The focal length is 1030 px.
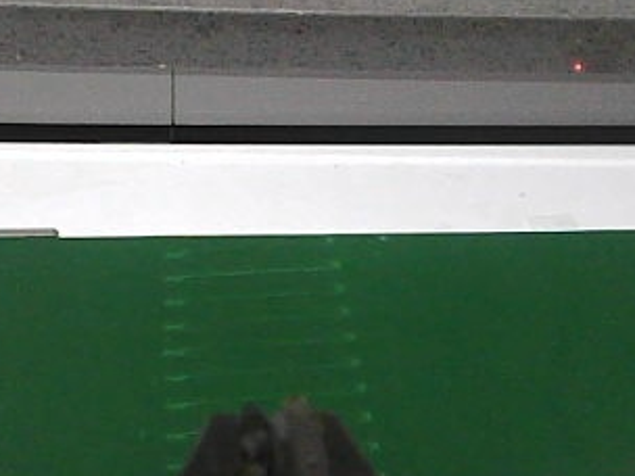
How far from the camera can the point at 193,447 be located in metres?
0.38

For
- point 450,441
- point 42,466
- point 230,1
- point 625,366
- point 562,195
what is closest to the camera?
point 42,466

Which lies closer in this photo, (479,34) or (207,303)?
(207,303)

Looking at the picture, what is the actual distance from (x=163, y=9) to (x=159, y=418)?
0.926ft

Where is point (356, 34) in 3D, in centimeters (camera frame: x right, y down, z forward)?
(2.3, -12.0, 61.0)

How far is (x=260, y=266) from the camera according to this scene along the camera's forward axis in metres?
0.46

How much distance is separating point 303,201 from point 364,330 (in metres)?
0.19

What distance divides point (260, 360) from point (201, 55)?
9.93 inches

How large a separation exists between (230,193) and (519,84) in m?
0.20

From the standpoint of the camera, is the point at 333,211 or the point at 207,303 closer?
the point at 207,303

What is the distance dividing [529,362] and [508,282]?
0.158ft

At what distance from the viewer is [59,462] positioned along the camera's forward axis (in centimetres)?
37.1

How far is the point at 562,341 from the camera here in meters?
0.44

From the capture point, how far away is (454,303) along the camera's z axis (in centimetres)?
45.5

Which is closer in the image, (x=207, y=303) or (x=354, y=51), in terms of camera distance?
(x=207, y=303)

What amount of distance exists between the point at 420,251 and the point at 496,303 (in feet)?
0.15

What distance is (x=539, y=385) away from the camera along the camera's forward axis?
0.42 meters

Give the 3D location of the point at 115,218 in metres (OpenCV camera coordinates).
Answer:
(-0.116, -0.011, 0.588)

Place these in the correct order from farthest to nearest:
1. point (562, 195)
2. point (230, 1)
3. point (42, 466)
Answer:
point (562, 195) > point (230, 1) > point (42, 466)

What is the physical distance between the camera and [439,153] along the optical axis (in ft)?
2.18

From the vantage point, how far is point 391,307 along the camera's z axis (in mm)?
450

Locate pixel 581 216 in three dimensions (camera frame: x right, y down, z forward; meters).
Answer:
(0.158, -0.013, 0.625)

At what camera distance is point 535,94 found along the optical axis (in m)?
0.67
